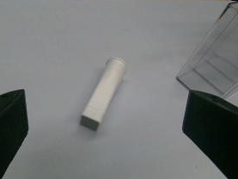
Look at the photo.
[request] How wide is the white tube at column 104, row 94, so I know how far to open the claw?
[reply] 1.9 centimetres, roughly.
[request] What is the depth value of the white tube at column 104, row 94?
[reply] Roughly 18.7 centimetres.
